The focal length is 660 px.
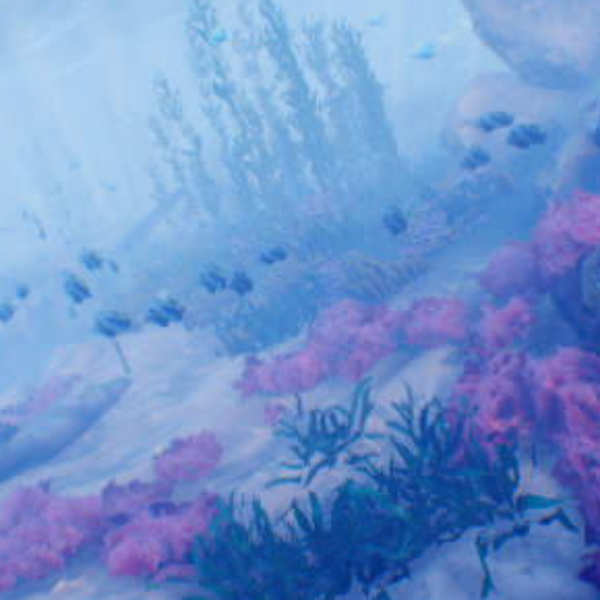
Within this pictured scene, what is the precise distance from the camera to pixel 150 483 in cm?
997

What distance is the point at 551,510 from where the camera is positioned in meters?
7.01

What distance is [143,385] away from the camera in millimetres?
14951

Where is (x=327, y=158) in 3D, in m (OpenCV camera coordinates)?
(0.85, -4.25, 19.31)

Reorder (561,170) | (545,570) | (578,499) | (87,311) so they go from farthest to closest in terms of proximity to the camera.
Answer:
(87,311), (561,170), (578,499), (545,570)

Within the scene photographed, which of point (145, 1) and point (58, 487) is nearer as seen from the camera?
point (58, 487)

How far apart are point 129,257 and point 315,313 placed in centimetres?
1771

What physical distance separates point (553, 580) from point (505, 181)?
983 cm

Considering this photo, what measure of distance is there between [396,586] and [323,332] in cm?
619

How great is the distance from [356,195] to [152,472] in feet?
34.4

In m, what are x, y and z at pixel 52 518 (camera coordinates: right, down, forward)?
(-3.25, 2.83, 9.10)

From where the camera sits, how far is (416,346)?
424 inches

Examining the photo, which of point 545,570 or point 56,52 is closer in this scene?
point 545,570

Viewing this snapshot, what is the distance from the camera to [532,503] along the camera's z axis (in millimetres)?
6631

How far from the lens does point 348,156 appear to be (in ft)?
71.8

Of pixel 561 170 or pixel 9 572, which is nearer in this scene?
pixel 9 572

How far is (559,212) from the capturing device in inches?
350

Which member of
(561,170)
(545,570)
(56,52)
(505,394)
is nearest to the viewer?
(545,570)

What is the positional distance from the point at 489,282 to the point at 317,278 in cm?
544

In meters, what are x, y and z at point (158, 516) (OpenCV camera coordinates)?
(-1.80, 2.73, 8.79)

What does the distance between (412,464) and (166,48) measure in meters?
61.9

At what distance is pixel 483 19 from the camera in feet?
54.7

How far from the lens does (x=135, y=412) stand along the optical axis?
13.7 m
